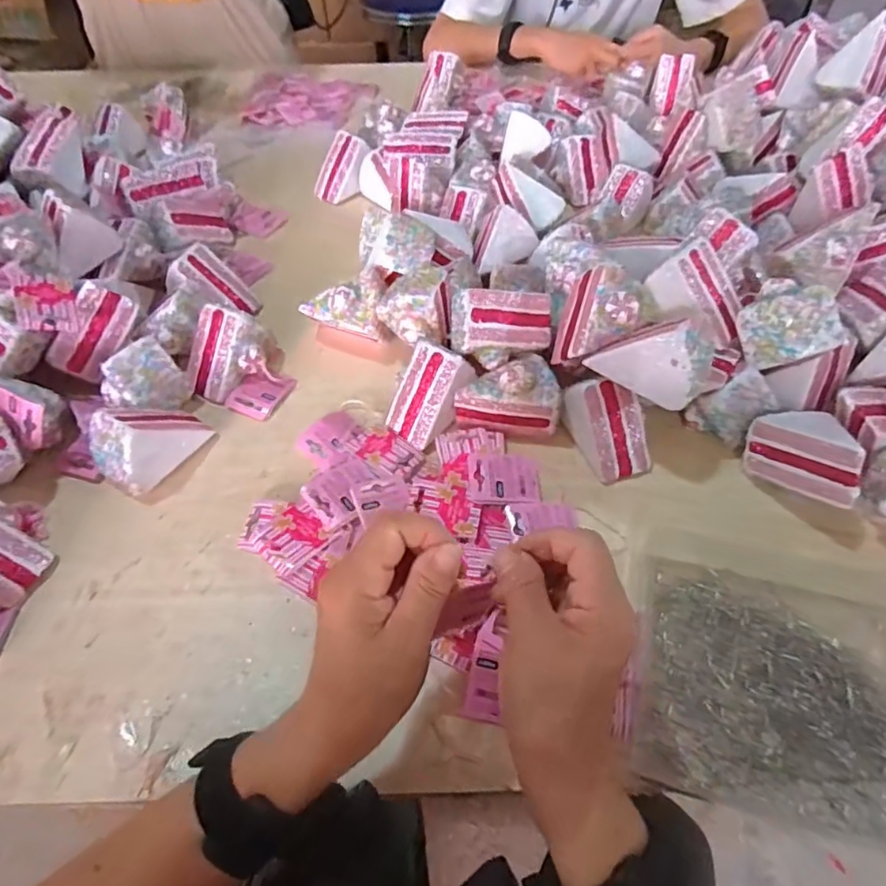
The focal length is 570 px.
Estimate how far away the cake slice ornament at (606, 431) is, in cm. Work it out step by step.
Endpoints: (591, 378), (624, 481)
Physical size ≈ 9.2 cm
Size in pixels = √((624 - 591)² + (481 - 378)²) = 108 px
Distance from the camera = focal length · physical size / size in pixels = 570 · 9.2 / 108 = 48.6 cm
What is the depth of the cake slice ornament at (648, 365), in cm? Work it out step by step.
Endpoints: (583, 363), (712, 363)
Physical size ≈ 10.3 cm
Size in pixels = 712 - 583 = 129 px
Distance from the camera = focal length · physical size / size in pixels = 570 · 10.3 / 129 = 45.5 cm
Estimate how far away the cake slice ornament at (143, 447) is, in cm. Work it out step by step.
Endpoints: (86, 433), (214, 433)
Physical size ≈ 11.0 cm
Size in pixels = 214 - 86 = 128 px
Distance from the camera = focal length · physical size / size in pixels = 570 · 11.0 / 128 = 49.0 cm
